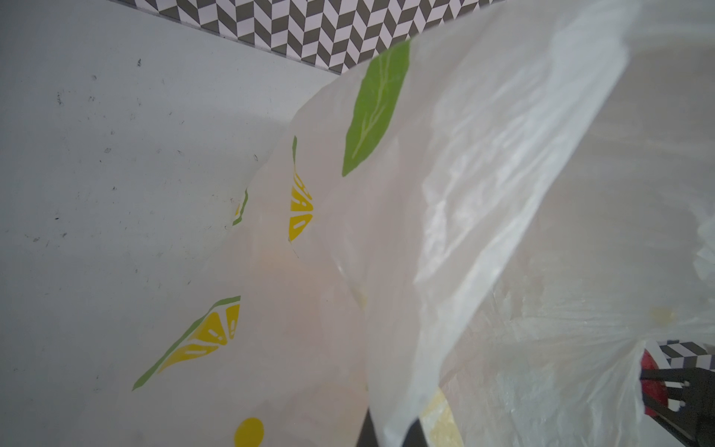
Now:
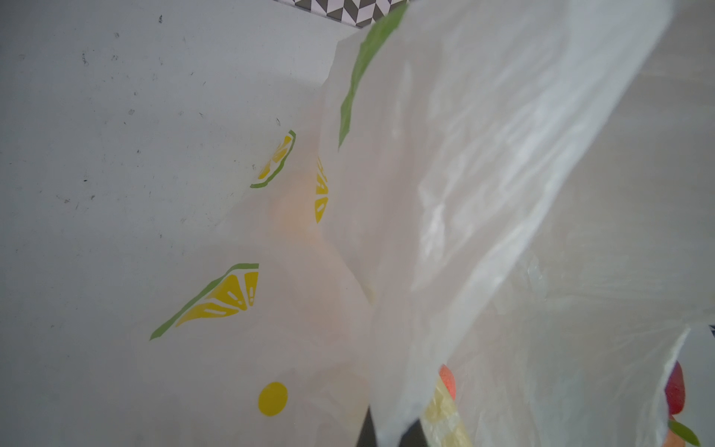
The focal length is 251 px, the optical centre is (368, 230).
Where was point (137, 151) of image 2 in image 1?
[113, 188]
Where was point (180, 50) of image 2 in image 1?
[158, 91]
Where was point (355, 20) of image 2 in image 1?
[328, 65]
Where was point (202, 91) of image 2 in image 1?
[180, 129]
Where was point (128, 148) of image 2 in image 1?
[103, 185]
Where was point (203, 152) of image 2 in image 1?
[181, 187]
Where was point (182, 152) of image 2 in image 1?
[159, 188]
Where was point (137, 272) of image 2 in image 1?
[110, 308]
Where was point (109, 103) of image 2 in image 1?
[85, 142]
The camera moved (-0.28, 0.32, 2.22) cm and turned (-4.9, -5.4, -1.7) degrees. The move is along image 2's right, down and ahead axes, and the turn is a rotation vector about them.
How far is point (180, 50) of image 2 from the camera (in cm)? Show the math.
Match in image 1: (158, 91)
Lens distortion: small, but non-square pixels can throw off triangulation
Depth ≈ 29.4 cm
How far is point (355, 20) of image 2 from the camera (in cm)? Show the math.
Match in image 1: (328, 65)
Lens distortion: small, but non-square pixels can throw off triangulation
Depth ≈ 43.6 cm
